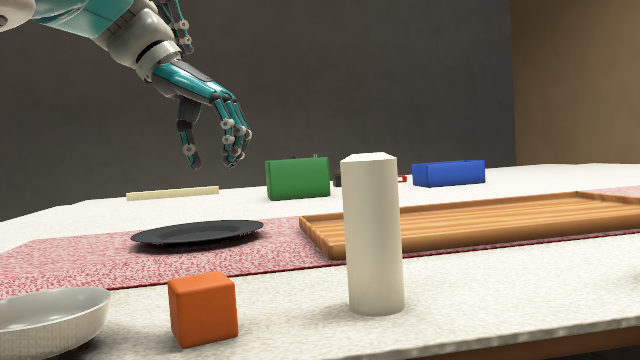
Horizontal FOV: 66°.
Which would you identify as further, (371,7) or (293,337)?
(371,7)

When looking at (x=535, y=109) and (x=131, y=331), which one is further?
(x=535, y=109)

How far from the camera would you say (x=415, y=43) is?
7.319 metres

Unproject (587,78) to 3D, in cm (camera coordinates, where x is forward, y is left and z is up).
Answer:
(398.1, -216.2, 82.0)

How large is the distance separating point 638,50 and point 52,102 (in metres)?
6.525

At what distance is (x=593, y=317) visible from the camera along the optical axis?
41.6 cm

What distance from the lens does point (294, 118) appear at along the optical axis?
23.177ft

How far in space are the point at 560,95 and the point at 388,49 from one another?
3346 millimetres

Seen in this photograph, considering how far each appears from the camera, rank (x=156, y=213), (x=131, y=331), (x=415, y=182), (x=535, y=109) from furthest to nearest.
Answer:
1. (x=535, y=109)
2. (x=415, y=182)
3. (x=156, y=213)
4. (x=131, y=331)

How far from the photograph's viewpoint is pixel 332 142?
7177 mm

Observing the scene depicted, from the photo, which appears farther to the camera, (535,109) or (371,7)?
(371,7)

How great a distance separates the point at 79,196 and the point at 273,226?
6412 mm

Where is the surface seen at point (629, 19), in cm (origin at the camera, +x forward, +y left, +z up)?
(352.4, -221.4, 114.8)

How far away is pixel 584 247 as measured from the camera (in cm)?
67.0

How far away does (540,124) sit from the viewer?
182.41 inches

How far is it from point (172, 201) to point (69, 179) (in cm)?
549.4

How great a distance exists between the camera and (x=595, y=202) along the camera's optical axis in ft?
3.289

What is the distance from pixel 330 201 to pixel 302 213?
251 millimetres

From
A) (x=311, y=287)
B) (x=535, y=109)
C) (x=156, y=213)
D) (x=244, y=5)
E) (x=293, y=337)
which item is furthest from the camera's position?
(x=244, y=5)

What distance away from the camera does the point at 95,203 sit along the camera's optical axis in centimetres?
201.2

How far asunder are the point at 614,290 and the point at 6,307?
22.53 inches

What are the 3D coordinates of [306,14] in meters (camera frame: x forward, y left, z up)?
(7.022, 0.192, 2.359)

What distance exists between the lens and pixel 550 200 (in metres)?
1.062
